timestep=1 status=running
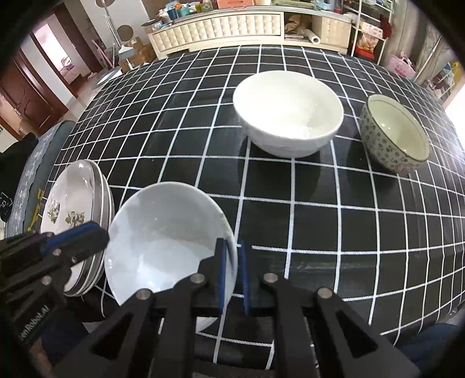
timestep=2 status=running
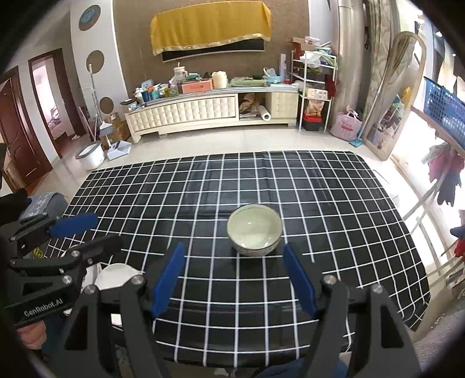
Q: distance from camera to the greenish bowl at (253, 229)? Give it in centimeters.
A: Looks like 37 cm.
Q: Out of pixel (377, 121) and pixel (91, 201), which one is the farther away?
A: Pixel (377, 121) sits farther back.
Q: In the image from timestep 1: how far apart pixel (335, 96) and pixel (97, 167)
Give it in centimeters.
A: Looks like 28 cm.
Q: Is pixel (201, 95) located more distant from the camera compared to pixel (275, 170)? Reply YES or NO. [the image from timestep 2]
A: YES
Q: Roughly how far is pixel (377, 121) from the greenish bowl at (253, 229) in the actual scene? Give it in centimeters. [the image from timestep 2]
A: Approximately 202 cm.
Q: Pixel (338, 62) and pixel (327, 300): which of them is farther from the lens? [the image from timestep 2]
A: Pixel (338, 62) is farther.
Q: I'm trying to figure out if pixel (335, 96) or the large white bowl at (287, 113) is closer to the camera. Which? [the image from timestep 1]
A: That's pixel (335, 96).
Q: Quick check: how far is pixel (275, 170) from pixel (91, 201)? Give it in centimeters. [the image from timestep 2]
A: approx 64 cm
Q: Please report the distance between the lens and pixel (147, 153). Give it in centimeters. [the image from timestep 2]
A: Estimated at 150 cm.
